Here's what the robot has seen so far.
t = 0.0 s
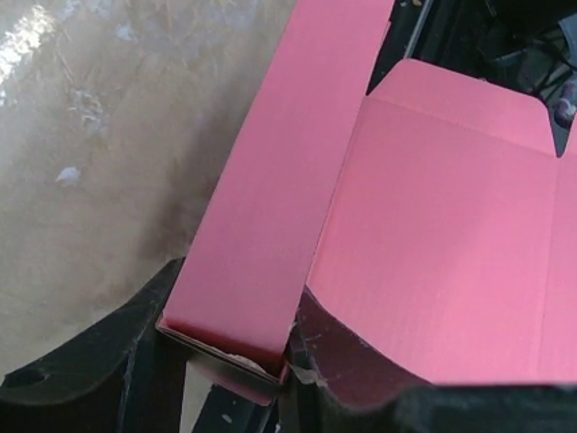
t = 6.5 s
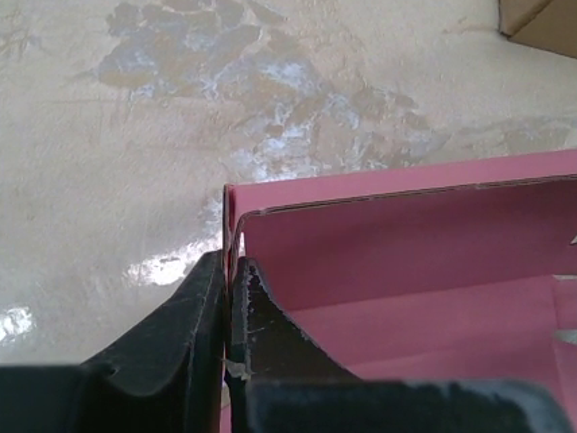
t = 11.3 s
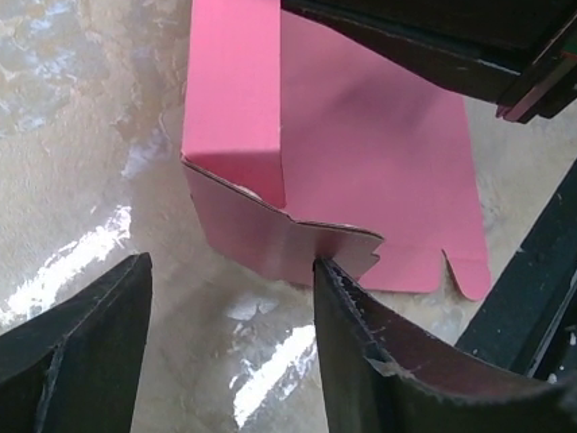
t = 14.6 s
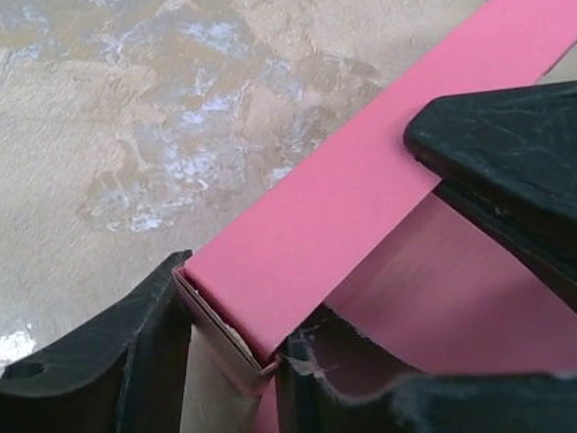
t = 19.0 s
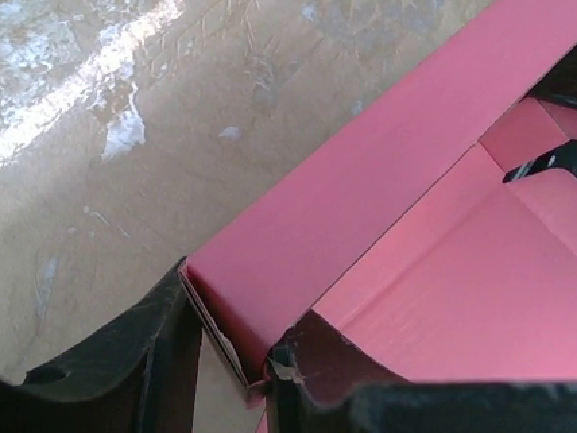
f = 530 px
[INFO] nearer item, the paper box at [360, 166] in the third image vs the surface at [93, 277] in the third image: surface at [93, 277] in the third image
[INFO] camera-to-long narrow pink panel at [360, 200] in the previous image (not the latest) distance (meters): 0.102
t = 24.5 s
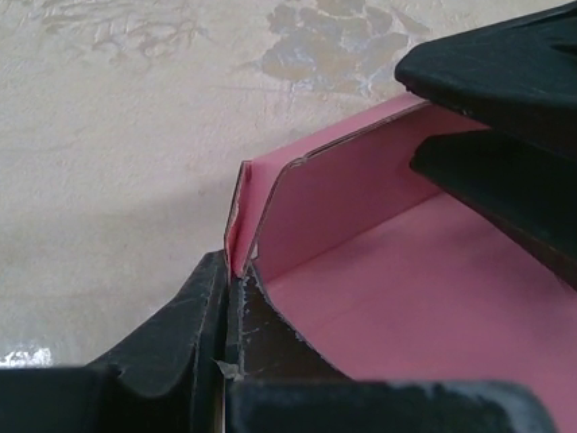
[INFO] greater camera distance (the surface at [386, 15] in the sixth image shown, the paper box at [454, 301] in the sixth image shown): surface at [386, 15] in the sixth image shown
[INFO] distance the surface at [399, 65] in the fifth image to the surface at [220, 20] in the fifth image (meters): 0.102
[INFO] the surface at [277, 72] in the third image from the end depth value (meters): 0.203
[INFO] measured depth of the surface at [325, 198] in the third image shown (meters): 0.220
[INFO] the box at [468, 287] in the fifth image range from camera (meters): 0.182
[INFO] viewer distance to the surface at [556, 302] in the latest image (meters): 0.225
